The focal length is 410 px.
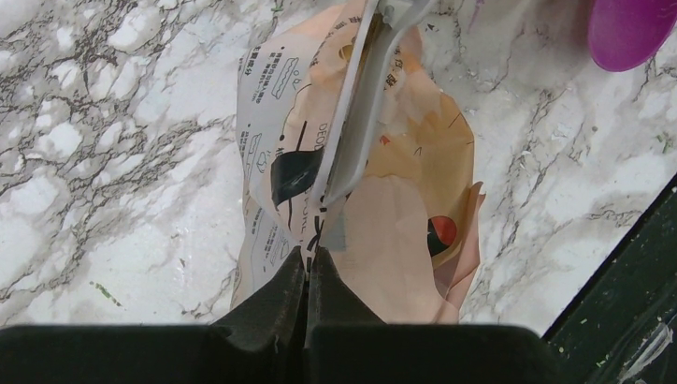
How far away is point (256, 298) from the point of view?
3.68 inches

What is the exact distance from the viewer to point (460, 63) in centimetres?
29.1

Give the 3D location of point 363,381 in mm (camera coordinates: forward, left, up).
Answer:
(31, -2, -15)

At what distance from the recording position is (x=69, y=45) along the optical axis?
27.4 cm

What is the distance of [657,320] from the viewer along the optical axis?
0.30 metres

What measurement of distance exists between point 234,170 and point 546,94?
0.756 ft

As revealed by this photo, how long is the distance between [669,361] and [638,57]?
228mm

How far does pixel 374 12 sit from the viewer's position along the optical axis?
0.13m

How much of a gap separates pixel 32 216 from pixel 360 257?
9.78 inches

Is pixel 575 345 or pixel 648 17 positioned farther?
pixel 575 345

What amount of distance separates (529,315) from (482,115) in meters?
0.15

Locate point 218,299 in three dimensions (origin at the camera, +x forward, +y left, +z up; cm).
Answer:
(28.5, 8.6, -7.7)

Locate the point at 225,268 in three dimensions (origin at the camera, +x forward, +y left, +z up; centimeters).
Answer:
(28.5, 8.0, -5.4)

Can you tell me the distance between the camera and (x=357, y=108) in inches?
5.28

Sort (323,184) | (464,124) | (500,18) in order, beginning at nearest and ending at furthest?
(323,184), (464,124), (500,18)

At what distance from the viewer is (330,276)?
109 millimetres

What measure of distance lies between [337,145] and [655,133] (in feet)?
0.95

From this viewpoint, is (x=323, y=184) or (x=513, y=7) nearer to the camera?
(x=323, y=184)

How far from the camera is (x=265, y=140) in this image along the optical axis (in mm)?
180

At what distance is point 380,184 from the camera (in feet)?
0.60

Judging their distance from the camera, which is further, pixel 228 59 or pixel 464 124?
pixel 228 59

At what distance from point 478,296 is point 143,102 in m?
0.28

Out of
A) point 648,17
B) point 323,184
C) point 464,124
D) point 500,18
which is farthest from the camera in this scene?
point 500,18
